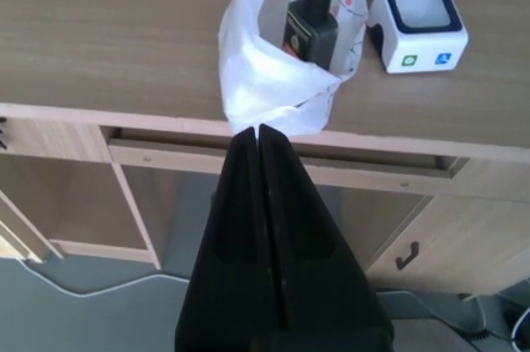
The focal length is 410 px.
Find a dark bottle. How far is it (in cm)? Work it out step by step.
Pixel: (311, 26)
Edge pixels: (286, 16), (336, 27)
Size in pixels = √((336 − 286)² + (27 − 16)²) = 51 px
True size ≈ 6.0 cm
Distance = focal length × true size ÷ size in pixels = 410 × 6.0 ÷ 51 = 48.2 cm
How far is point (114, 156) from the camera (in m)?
0.620
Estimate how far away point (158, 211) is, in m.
0.992
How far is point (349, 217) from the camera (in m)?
1.124
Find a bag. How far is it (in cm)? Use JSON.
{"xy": [279, 89], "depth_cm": 42.5}
